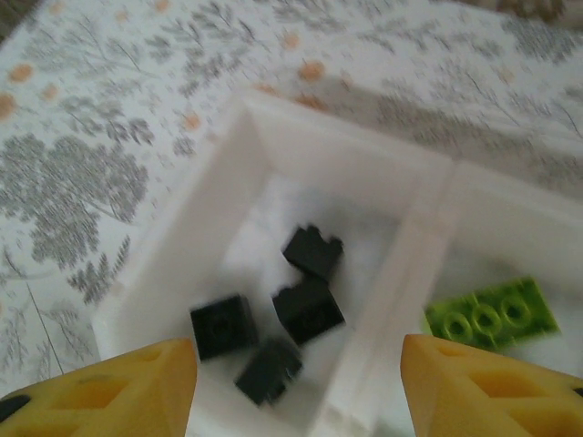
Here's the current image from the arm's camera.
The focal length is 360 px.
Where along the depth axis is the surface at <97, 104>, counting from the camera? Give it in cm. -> Around 30.8 cm.
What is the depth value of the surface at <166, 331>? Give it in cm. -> Around 21.5 cm.
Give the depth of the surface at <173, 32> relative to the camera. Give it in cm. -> Around 32.4 cm.
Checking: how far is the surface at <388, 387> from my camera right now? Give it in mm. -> Around 138 mm.
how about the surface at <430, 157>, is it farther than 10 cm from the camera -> Yes.
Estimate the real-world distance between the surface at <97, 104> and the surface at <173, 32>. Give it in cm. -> Around 9.5 cm.
